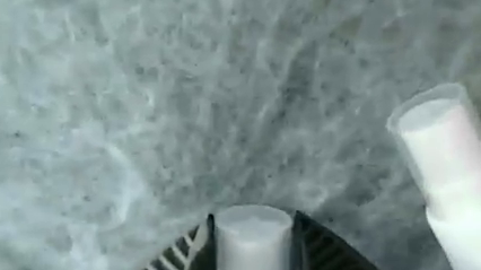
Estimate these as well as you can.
Query: To get the frosted cap at (446, 145) more centred, should the arm rotate the camera a bit right?
Result: Yes.
Query: Sliding the camera sideways to centre the frosted cap at (446, 145), which way should it move, left or right?
Result: Right.
